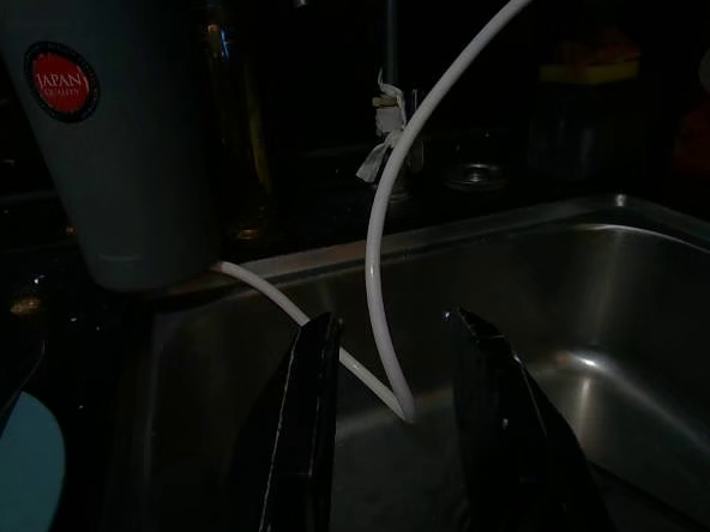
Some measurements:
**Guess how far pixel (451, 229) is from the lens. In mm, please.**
Estimated at 467mm.

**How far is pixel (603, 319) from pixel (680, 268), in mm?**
Roughly 93mm.

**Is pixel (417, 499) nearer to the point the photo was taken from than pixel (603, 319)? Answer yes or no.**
yes

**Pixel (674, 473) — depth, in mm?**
Approximately 438mm.

